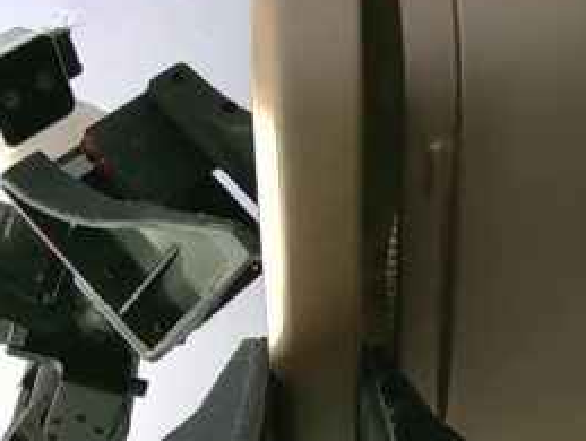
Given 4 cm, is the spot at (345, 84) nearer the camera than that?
No
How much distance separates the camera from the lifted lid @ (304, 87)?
Relative to the camera, the lifted lid @ (304, 87) sits at a depth of 10.4 cm.
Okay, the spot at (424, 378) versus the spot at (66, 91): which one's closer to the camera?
The spot at (424, 378) and the spot at (66, 91) differ in depth, and the closer of them is the spot at (424, 378).
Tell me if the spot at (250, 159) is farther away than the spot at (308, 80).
Yes
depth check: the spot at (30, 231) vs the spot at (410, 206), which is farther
Measured from the camera, the farther of the spot at (30, 231) and the spot at (410, 206) is the spot at (30, 231).
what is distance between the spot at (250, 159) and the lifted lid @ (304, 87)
The estimated distance from the lifted lid @ (304, 87) to the spot at (250, 159) is 27.9 cm.
